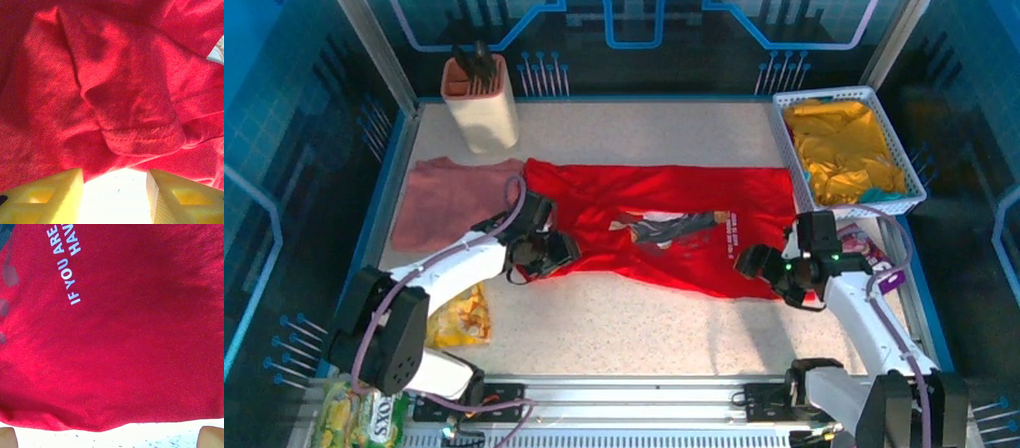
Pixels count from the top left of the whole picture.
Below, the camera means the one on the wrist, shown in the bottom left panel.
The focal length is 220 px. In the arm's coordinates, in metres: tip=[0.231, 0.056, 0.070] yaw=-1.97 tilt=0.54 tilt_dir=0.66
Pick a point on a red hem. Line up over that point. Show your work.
Red hem: pixel (103, 419)
Where the gripper would land: (147, 392)
Error right in the picture ≈ -0.036 m
Error up in the picture ≈ -0.028 m
Picture right, in the arm's axes = (cos(yaw), sin(yaw)) = (cos(-1.97), sin(-1.97)) = (-0.389, -0.921)
Picture up, in the arm's axes = (-sin(yaw), cos(yaw)) = (0.921, -0.389)
Move = error right · picture right + error up · picture up = -0.036 · (-0.389, -0.921) + (-0.028) · (0.921, -0.389) = (-0.012, 0.044) m
Goal = tip + move = (0.231, 0.056) + (-0.012, 0.044) = (0.219, 0.100) m
Length of the move = √((-0.012)² + 0.044²) = 0.046 m
Lined up already (within 0.02 m)? 0.046 ≥ 0.02, so no
